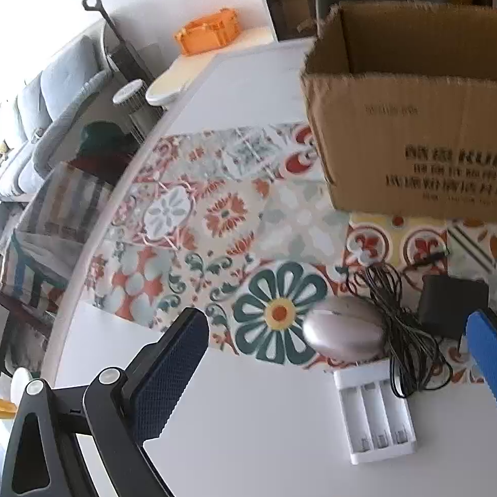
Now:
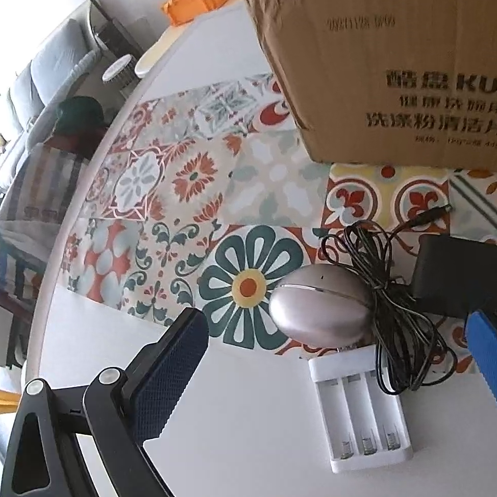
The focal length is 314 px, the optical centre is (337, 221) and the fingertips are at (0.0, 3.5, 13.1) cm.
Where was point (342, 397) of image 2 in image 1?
[360, 401]
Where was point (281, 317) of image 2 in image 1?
[314, 336]
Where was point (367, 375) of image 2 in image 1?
[380, 384]
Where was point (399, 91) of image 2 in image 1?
[413, 161]
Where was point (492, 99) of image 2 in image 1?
[485, 169]
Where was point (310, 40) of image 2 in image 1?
[350, 119]
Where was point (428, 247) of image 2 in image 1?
[430, 283]
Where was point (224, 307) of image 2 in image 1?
[257, 329]
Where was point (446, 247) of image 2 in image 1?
[444, 284]
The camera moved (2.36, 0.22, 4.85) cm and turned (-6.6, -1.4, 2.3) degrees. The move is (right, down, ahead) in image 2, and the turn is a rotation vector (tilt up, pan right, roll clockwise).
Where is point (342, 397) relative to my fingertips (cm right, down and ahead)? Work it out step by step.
Same point in image 1: (360, 401)
Lens distortion: too large to triangulate
Estimated depth ≈ 16.3 cm
Right of the camera ≈ 0.3 cm
Down from the camera ≈ 10.2 cm
From the fingertips = (right, down, depth) - fingertips = (0.3, 10.2, 16.3) - (0.0, 3.5, 13.1) = (0.3, 6.7, 3.2) cm
Is that point where the fingertips would close? no
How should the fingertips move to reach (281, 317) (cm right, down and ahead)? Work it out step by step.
Same point in image 1: (314, 336)
Lens distortion: small
With the camera's turn undone = (314, 336) rotated by (6.6, 1.4, -2.3) degrees = (326, 297)
Disparity in x = 326 - 281 = 45 px
Pixels from centre = 326 - 337 = -11 px
Depth = (focal length · move right - pixels from centre · move ahead) / disparity = (314 · 2.36 - (-11) · 4.85) / 45 = (741.04 - (-53.35)) / 45 = 794.39 / 45 = 17.7 cm
Right of the camera ≈ -3.3 cm
Down from the camera ≈ 5.6 cm
From the fingertips = (right, down, depth) - fingertips = (-3.3, 5.6, 17.7) - (0.0, 3.5, 13.1) = (-3.3, 2.1, 4.6) cm
Is that point where the fingertips would close? no
